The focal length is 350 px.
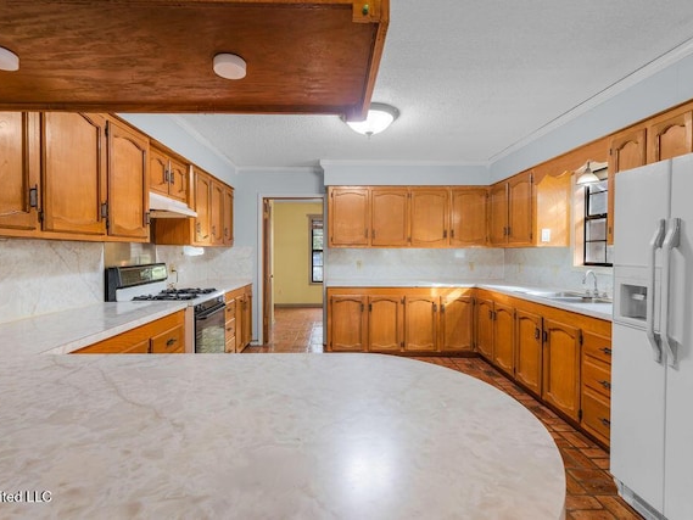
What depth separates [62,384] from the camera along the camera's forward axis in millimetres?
831

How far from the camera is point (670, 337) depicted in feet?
5.03

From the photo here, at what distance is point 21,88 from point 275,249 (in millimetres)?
7221

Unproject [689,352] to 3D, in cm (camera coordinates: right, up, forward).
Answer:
(137, -37, 148)

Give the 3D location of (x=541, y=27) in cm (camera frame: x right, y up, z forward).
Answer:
(98, 117, 182)

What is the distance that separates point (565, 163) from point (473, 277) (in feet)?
6.36

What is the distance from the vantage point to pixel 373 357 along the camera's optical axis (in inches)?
44.0

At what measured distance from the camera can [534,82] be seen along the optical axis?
7.79ft

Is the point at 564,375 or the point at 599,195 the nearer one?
the point at 564,375

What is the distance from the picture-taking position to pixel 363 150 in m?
3.87

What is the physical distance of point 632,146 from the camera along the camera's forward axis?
236cm

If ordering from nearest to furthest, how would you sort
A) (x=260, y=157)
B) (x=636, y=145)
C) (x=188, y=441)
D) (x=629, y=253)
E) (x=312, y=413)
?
(x=188, y=441) → (x=312, y=413) → (x=629, y=253) → (x=636, y=145) → (x=260, y=157)

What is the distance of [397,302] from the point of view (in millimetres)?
4129

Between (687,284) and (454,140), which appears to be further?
(454,140)

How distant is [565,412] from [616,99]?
2201 mm

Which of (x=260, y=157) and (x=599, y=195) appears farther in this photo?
(x=260, y=157)

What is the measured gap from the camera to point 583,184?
3414 mm

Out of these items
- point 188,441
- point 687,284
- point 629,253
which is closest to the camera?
point 188,441

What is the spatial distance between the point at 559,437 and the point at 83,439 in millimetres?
2808

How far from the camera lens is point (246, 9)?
1.79ft

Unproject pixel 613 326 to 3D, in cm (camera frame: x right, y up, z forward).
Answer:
(138, -35, 189)

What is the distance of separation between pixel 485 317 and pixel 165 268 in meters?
3.34

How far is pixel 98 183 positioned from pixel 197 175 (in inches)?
59.8
